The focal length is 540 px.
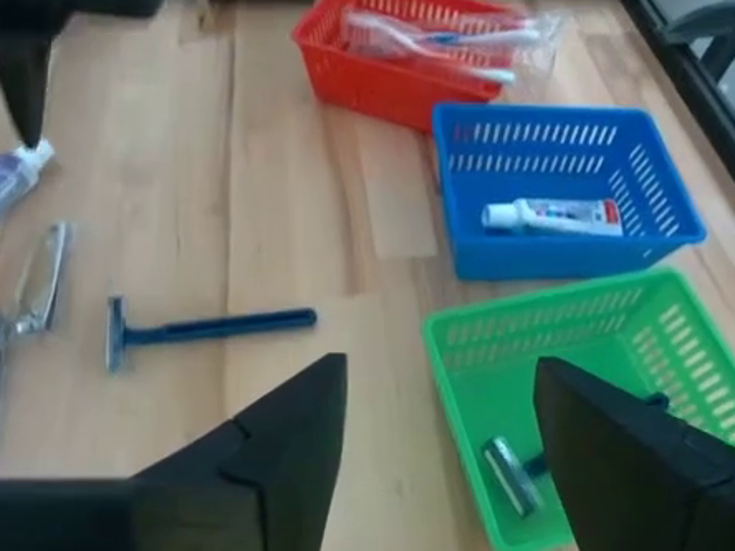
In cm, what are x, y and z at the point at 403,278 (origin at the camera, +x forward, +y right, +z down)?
(34.0, 2.3, 0.2)

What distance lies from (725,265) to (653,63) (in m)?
0.228

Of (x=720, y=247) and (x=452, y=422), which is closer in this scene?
(x=452, y=422)

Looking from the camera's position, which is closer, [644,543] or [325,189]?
[644,543]

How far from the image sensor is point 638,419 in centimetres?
7.3

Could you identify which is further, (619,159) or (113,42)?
(113,42)

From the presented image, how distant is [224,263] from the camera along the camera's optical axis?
1.115 ft

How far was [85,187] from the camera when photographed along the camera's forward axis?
368 millimetres

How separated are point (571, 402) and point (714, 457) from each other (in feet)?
0.080

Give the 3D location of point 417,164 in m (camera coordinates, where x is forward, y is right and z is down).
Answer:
(0.395, 0.038, -0.082)

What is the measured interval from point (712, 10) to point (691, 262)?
0.261m

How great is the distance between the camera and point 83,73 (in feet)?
1.415

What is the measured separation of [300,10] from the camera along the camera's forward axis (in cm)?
49.2

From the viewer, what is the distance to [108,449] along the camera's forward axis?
0.904ft

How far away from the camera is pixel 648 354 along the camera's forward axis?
0.999 feet

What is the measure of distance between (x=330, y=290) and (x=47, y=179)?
0.208 meters

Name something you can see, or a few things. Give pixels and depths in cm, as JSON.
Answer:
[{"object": "blue razor", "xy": [207, 330], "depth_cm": 30.7}, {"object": "green bin", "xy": [571, 297], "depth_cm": 27.6}, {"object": "tube", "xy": [547, 215], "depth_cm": 34.8}]

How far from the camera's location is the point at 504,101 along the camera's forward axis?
440 mm
